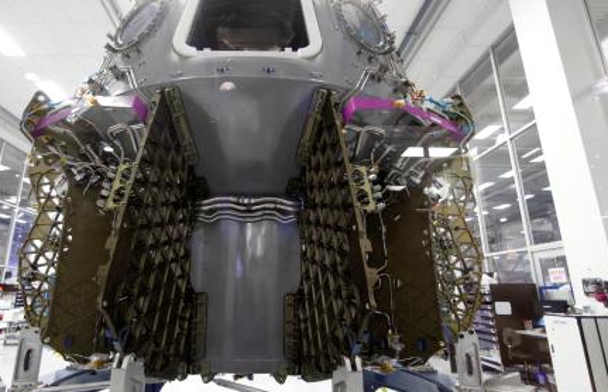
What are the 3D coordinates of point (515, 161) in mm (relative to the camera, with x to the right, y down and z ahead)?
(4563, -729, 8369)

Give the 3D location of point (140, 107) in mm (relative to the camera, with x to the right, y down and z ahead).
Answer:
(-919, -490, 1839)

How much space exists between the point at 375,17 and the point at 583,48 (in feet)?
19.2

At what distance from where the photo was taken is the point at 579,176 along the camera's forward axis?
5.97 metres

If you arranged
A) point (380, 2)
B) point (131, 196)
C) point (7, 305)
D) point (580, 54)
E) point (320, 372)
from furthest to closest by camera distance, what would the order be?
1. point (7, 305)
2. point (580, 54)
3. point (380, 2)
4. point (320, 372)
5. point (131, 196)

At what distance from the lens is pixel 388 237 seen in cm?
270

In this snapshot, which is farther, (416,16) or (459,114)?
(416,16)

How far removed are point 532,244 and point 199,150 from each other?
7.61 m

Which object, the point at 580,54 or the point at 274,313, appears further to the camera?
the point at 580,54

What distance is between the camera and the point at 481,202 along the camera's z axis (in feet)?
31.8

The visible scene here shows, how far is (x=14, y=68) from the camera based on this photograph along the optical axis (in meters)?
8.98

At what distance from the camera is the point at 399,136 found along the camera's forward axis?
2267 mm

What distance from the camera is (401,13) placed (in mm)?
8170

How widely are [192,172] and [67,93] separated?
36.5 feet

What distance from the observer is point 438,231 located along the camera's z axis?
3.05 meters

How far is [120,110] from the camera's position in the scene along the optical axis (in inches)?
75.5

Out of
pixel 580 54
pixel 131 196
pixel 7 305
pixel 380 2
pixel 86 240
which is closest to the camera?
pixel 131 196

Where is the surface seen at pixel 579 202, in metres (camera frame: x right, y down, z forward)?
(4.16, 0.12, 5.95)

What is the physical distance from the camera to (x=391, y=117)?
2135 mm

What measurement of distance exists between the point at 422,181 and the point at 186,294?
187 centimetres

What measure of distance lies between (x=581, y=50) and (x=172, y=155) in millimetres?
7446

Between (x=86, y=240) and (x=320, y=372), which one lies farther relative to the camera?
(x=86, y=240)

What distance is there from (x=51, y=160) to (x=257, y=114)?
1567mm
